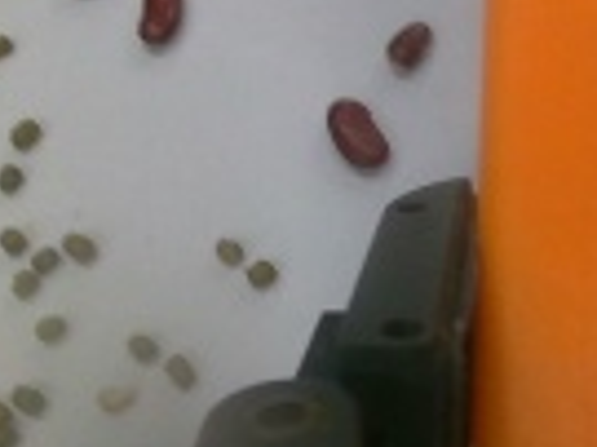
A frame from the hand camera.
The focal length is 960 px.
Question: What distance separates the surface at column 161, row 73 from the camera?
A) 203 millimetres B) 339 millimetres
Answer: A

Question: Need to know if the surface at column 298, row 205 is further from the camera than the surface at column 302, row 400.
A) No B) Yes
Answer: B

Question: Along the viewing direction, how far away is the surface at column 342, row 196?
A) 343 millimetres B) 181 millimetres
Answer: B

